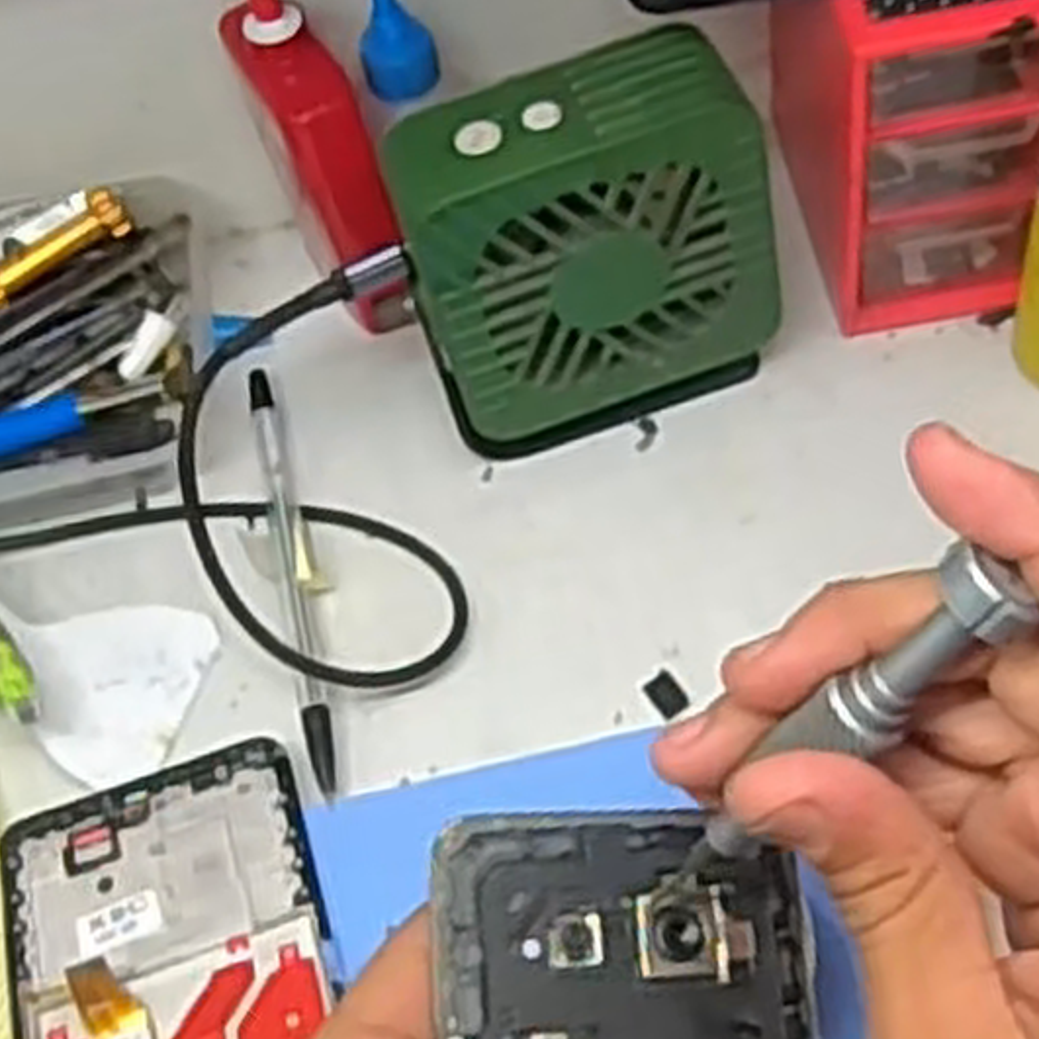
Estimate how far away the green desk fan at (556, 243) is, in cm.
44.1
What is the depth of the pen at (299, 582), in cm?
45.0
